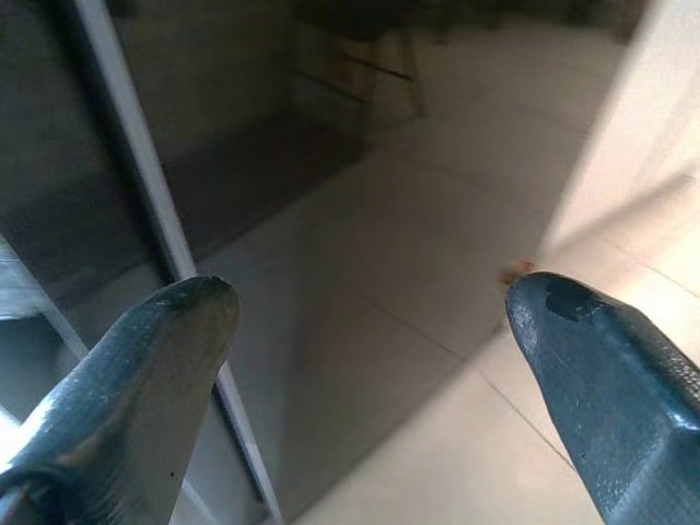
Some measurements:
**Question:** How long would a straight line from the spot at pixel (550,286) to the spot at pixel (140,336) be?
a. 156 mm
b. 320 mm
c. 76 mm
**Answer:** c

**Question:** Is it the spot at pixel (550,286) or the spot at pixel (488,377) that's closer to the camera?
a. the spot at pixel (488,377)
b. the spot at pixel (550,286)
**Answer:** b

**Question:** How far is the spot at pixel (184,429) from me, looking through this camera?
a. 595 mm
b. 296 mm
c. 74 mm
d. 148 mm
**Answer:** c

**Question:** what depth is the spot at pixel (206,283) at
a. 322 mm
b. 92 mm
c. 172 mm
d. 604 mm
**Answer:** b

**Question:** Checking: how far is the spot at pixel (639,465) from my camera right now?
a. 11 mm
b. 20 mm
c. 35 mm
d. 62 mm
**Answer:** d

